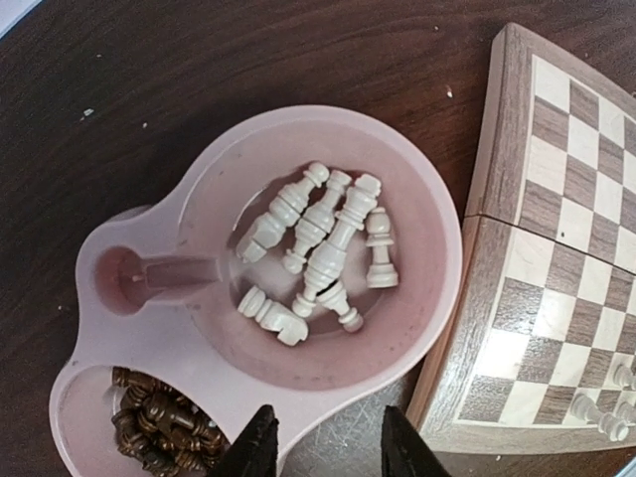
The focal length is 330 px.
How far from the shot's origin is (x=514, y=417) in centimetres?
17.4

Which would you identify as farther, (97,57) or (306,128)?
(97,57)

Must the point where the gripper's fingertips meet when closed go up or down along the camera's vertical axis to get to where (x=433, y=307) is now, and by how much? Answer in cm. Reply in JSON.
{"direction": "up", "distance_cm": 2.6}

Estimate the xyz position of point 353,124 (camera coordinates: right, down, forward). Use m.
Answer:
(0.012, -0.055, 0.143)

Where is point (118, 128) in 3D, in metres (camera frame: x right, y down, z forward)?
(-0.142, -0.081, 0.187)

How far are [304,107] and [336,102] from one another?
58 mm

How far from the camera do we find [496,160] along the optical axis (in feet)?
0.557

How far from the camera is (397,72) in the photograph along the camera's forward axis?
19.2 centimetres

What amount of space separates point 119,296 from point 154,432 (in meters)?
0.095

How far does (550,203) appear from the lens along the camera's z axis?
171mm

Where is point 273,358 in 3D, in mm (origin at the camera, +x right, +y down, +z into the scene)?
(-27, 55, 160)

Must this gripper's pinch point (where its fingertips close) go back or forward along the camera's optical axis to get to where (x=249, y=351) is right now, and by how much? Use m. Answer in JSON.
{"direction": "forward", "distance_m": 0.063}

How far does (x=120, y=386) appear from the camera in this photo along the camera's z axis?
0.529 feet

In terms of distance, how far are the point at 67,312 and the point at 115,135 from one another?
130 mm

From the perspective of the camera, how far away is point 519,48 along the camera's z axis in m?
0.170

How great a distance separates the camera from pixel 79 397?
0.487 ft

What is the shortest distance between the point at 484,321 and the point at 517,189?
0.078 meters

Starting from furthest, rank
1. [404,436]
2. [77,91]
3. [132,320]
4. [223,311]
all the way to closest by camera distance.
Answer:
[77,91], [223,311], [132,320], [404,436]

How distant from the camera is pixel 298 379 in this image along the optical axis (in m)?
0.151

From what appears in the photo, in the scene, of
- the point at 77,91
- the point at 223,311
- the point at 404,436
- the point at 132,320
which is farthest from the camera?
the point at 77,91

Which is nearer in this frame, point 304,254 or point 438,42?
point 304,254

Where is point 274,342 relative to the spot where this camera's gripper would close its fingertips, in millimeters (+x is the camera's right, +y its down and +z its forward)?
(-29, -3, 78)

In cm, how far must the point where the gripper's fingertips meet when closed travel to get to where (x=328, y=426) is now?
11.9

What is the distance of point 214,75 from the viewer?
0.189 meters

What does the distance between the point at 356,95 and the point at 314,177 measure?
6.6cm

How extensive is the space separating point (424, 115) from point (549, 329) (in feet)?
0.510

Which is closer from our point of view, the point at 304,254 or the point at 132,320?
the point at 132,320
